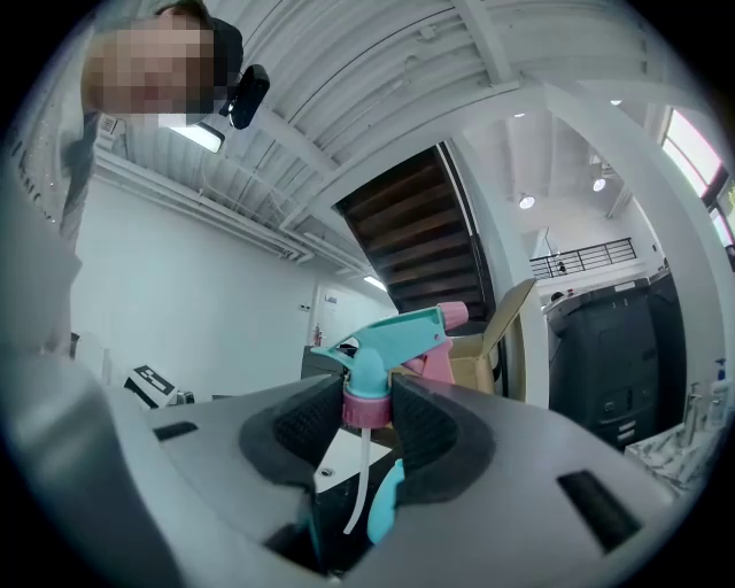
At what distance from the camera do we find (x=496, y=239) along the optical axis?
76.6cm

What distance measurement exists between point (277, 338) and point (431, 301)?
2242 mm

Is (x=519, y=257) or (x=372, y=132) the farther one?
(x=372, y=132)

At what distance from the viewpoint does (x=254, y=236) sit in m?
2.120

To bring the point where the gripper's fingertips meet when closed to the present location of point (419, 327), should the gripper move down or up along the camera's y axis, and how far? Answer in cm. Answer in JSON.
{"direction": "up", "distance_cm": 3.1}

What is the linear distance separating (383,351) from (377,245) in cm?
205.1

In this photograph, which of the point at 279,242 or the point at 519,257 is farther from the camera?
the point at 279,242

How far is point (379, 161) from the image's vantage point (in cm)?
125.4

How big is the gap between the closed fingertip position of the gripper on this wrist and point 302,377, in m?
1.407

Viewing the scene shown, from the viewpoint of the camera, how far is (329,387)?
94 mm

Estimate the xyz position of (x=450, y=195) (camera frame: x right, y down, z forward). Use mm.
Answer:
(791, -900, 1406)

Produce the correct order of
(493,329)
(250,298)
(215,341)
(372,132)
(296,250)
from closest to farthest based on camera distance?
(493,329) < (372,132) < (215,341) < (250,298) < (296,250)

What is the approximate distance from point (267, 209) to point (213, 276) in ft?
3.690

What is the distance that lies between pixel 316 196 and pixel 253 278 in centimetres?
142.0

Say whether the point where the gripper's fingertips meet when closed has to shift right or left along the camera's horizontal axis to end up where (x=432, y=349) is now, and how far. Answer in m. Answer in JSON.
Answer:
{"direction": "right", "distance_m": 0.048}

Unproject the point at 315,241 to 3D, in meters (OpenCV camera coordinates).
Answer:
(-0.725, -0.706, 2.338)

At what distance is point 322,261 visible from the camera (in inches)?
124.02

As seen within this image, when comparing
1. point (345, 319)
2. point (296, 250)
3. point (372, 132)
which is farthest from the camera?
point (345, 319)

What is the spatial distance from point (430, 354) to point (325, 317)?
3.033 metres

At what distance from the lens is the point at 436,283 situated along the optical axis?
2.127 meters

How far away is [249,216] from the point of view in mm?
2103

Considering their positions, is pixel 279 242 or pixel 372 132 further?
pixel 279 242

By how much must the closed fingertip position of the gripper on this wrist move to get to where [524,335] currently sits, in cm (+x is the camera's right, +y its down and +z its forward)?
(60.8, 11.6, 40.5)

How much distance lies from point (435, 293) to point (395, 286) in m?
0.573

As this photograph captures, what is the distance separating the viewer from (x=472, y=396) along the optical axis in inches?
2.59

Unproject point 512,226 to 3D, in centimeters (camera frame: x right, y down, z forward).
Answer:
(67.1, -29.7, 62.5)

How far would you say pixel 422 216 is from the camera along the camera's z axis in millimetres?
1701
